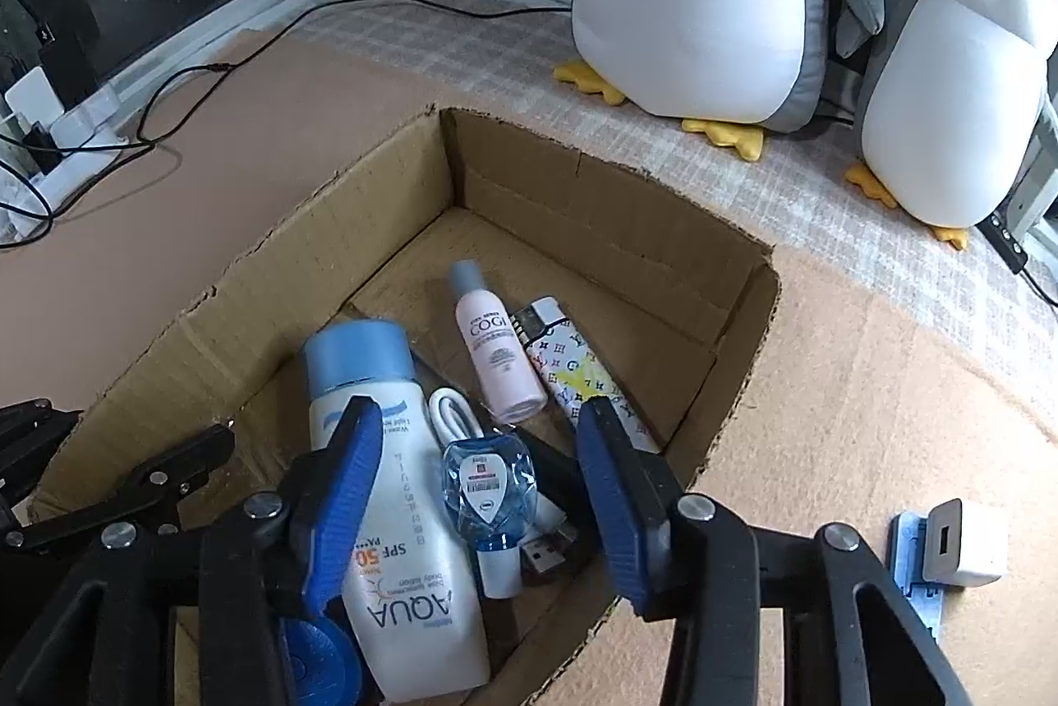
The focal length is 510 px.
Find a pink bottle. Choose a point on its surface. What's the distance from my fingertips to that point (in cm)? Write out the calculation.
Where the fingertips would meet: at (482, 417), depth ≈ 12.9 cm
Pink bottle: at (496, 357), depth ≈ 18.9 cm
Ahead = object depth − fingertip depth = 18.9 − 12.9 = 6.0 cm
Right of the fingertips ≈ 0.6 cm
Down from the fingertips ≈ -0.7 cm
Straight-line distance = √(ahead² + right² + down²) = √(6.0² + 0.6² + (-0.7)²) = 6.1 cm
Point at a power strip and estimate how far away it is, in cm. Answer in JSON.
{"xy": [64, 176], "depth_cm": 31.7}
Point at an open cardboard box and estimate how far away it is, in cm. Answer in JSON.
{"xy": [599, 233], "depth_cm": 21.6}
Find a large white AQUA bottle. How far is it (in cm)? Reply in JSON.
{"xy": [410, 570], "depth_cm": 14.1}
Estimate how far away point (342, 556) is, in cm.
7.9
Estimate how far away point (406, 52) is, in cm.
38.9
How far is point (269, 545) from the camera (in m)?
0.068
